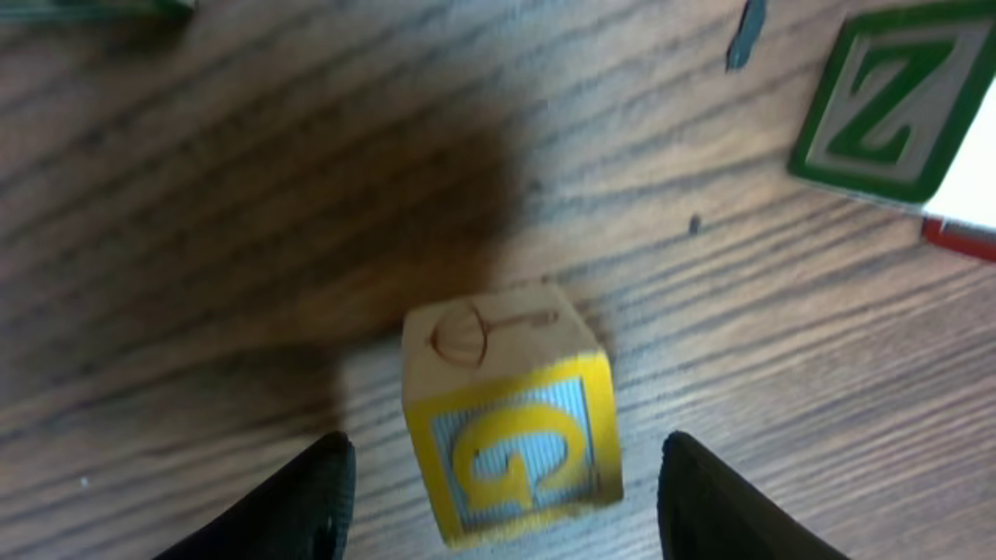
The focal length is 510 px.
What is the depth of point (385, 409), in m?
0.102
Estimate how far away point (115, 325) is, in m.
0.088
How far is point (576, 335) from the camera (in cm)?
7.5
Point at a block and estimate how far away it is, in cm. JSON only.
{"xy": [509, 402], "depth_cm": 7.0}
